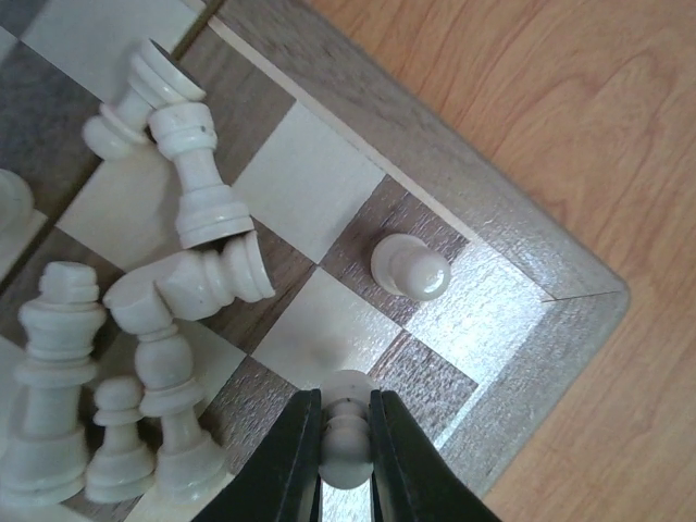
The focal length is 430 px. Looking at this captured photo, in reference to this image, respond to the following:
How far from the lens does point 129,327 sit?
96mm

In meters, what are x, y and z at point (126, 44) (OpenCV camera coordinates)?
(-0.052, -0.052, 0.101)

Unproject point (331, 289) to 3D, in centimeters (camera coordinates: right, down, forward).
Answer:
(-0.3, 0.7, 11.5)

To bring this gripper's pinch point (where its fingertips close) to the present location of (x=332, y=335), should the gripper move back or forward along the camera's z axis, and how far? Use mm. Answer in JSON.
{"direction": "forward", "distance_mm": 21}

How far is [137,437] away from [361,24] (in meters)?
0.134

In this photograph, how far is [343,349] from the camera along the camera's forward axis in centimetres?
11.7

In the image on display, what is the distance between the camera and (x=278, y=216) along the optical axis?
11.1cm

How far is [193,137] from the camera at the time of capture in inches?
3.71

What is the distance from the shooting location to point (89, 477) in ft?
0.324

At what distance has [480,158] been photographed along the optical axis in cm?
11.7

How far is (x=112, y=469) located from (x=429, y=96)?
0.449 ft

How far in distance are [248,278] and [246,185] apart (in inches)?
1.04

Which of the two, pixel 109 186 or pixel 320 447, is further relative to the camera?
pixel 109 186

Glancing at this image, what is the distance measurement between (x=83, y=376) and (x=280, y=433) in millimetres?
57

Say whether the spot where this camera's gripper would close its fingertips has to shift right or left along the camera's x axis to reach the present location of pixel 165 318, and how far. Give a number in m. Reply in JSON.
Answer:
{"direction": "left", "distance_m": 0.042}

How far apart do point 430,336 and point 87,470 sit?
0.303 ft

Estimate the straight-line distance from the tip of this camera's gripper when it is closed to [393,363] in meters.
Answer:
0.029

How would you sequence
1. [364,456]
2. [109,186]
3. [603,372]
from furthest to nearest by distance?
1. [603,372]
2. [109,186]
3. [364,456]

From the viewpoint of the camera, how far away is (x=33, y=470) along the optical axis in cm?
9.4

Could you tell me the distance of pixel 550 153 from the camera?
0.145 metres

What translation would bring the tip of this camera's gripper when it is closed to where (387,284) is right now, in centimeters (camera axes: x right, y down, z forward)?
(1.0, -2.9, 1.2)

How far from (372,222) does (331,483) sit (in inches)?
2.51

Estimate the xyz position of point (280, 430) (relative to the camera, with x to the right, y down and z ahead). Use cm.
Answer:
(-1.1, 2.8, 7.2)

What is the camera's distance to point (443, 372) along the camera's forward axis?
123 millimetres

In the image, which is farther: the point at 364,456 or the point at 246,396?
the point at 246,396

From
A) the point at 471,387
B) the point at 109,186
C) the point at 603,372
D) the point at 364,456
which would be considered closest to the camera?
the point at 364,456

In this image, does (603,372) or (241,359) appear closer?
(241,359)
